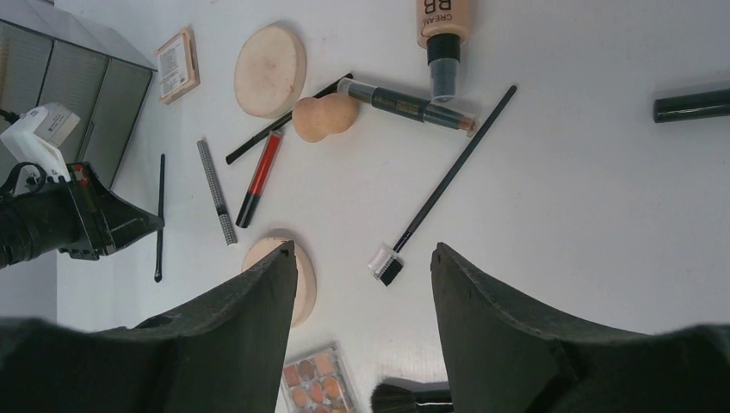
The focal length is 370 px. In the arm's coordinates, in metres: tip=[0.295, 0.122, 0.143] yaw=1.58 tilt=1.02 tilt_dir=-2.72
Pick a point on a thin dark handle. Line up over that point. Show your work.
Thin dark handle: pixel (462, 159)
Going straight down, the gripper lands at: (469, 230)
Gap right in the picture ≈ -0.005 m
Gap up in the picture ≈ 0.052 m
Picture right, in the arm's axes = (cos(yaw), sin(yaw)) = (cos(1.58), sin(1.58)) = (-0.009, 1.000)
Picture up, in the arm's axes = (-sin(yaw), cos(yaw)) = (-1.000, -0.009)
Move = gap right · picture right + gap up · picture up = -0.005 · (-0.009, 1.000) + 0.052 · (-1.000, -0.009) = (-0.052, -0.005) m
Target = tip + move = (0.295, 0.122) + (-0.052, -0.005) = (0.243, 0.117) m
Distance to move = √((-0.052)² + (-0.005)²) = 0.052 m
Lined up before moving (within 0.02 m)? 0.052 ≥ 0.02, so no
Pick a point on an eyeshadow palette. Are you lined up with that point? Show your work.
Eyeshadow palette: pixel (315, 386)
Going straight down, the gripper lands at: (469, 230)
Gap right in the picture ≈ -0.136 m
Gap up in the picture ≈ -0.145 m
Picture right, in the arm's axes = (cos(yaw), sin(yaw)) = (cos(1.58), sin(1.58)) = (-0.009, 1.000)
Picture up, in the arm's axes = (-sin(yaw), cos(yaw)) = (-1.000, -0.009)
Move = gap right · picture right + gap up · picture up = -0.136 · (-0.009, 1.000) + (-0.145) · (-1.000, -0.009) = (0.146, -0.135) m
Target = tip + move = (0.295, 0.122) + (0.146, -0.135) = (0.441, -0.013) m
Distance to move = √(0.146² + (-0.135)²) = 0.199 m
Lined up (within 0.02 m)? 0.199 ≥ 0.02, so no
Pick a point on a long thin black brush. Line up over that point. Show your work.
Long thin black brush: pixel (386, 264)
Going straight down, the gripper lands at: (469, 230)
Gap right in the picture ≈ -0.065 m
Gap up in the picture ≈ -0.029 m
Picture right, in the arm's axes = (cos(yaw), sin(yaw)) = (cos(1.58), sin(1.58)) = (-0.009, 1.000)
Picture up, in the arm's axes = (-sin(yaw), cos(yaw)) = (-1.000, -0.009)
Move = gap right · picture right + gap up · picture up = -0.065 · (-0.009, 1.000) + (-0.029) · (-1.000, -0.009) = (0.030, -0.065) m
Target = tip + move = (0.295, 0.122) + (0.030, -0.065) = (0.325, 0.057) m
Distance to move = √(0.030² + (-0.065)²) = 0.072 m
Lined up before moving (within 0.02 m)? 0.072 ≥ 0.02, so no
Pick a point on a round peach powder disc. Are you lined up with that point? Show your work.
Round peach powder disc: pixel (305, 298)
Going straight down, the gripper lands at: (469, 230)
Gap right in the picture ≈ -0.144 m
Gap up in the picture ≈ -0.066 m
Picture right, in the arm's axes = (cos(yaw), sin(yaw)) = (cos(1.58), sin(1.58)) = (-0.009, 1.000)
Picture up, in the arm's axes = (-sin(yaw), cos(yaw)) = (-1.000, -0.009)
Move = gap right · picture right + gap up · picture up = -0.144 · (-0.009, 1.000) + (-0.066) · (-1.000, -0.009) = (0.067, -0.143) m
Target = tip + move = (0.295, 0.122) + (0.067, -0.143) = (0.362, -0.021) m
Distance to move = √(0.067² + (-0.143)²) = 0.158 m
Lined up (within 0.02 m)? 0.158 ≥ 0.02, so no
